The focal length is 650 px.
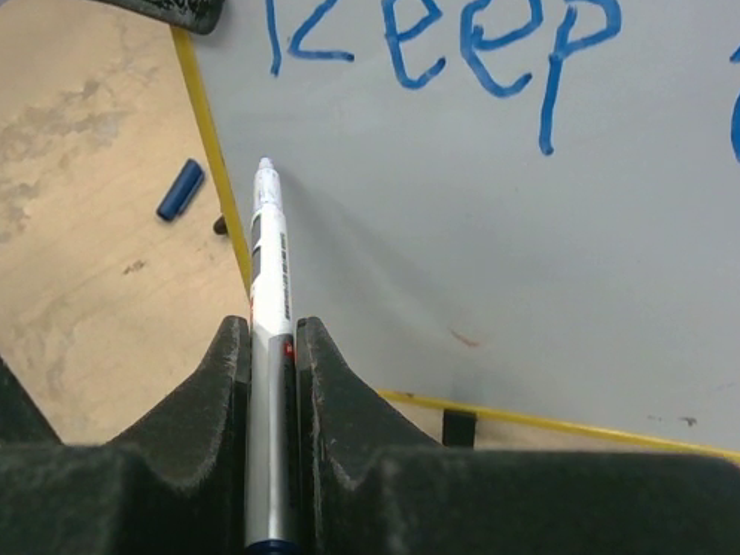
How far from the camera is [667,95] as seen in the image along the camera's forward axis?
17.0cm

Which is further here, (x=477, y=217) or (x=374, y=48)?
(x=477, y=217)

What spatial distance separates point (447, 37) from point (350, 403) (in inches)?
4.46

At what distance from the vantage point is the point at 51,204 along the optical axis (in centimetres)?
40.7

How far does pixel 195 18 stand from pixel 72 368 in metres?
0.239

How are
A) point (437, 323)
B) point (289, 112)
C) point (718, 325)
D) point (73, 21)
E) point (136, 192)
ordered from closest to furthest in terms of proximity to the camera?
point (289, 112) → point (718, 325) → point (437, 323) → point (136, 192) → point (73, 21)

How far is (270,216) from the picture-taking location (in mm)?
174

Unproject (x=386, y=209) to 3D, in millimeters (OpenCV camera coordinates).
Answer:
(5, -23, 216)

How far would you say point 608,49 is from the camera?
0.542 feet

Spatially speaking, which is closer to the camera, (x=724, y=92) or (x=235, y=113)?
(x=724, y=92)

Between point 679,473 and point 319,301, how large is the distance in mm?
223

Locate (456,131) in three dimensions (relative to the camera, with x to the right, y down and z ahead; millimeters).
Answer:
(24, -42, 190)

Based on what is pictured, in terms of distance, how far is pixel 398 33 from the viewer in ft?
0.569

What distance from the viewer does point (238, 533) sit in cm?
9.4

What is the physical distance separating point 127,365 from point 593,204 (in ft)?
0.825

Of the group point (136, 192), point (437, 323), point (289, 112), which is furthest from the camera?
point (136, 192)

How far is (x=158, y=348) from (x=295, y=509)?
0.262 m

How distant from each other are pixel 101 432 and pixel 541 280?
0.761ft

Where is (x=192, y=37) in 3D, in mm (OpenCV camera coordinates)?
(-53, -72, 188)

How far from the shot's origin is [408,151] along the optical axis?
19.9 centimetres

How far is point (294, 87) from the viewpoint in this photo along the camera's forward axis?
0.191 metres

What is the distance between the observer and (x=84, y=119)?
0.443 metres

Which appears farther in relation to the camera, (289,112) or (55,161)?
(55,161)
